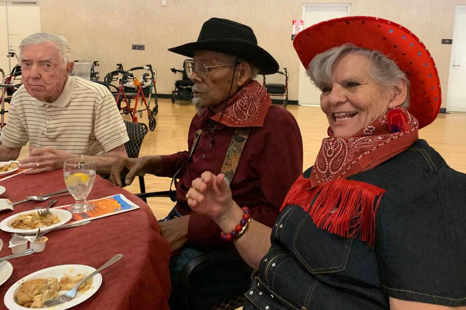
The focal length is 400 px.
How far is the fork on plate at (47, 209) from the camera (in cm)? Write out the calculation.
Edge pixels: (39, 215), (57, 200)
True size parallel to the image plane ≈ 8.0 cm
Size in pixels = √((57 − 39)² + (215 − 200)²) = 23 px
Distance from the camera = focal length × true size / size in pixels = 400 × 8.0 / 23 = 139.1 cm
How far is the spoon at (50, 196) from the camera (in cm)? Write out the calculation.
Edge pixels: (27, 198), (70, 194)
True size parallel to the image plane ≈ 16.5 cm
Size in pixels = √((70 − 27)² + (198 − 194)²) = 43 px
Distance from the camera = focal length × true size / size in pixels = 400 × 16.5 / 43 = 153.5 cm
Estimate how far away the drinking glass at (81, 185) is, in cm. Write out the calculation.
Edge pixels: (78, 157), (82, 213)
True size parallel to the image plane ≈ 20.5 cm
Size in pixels = √((82 − 78)² + (213 − 157)²) = 56 px
Distance from the camera = focal length × true size / size in pixels = 400 × 20.5 / 56 = 146.4 cm
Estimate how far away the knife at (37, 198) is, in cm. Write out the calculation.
Edge pixels: (11, 203), (69, 192)
True size parallel to the image plane ≈ 23.2 cm
Size in pixels = √((69 − 11)² + (203 − 192)²) = 59 px
Distance from the camera = focal length × true size / size in pixels = 400 × 23.2 / 59 = 157.3 cm
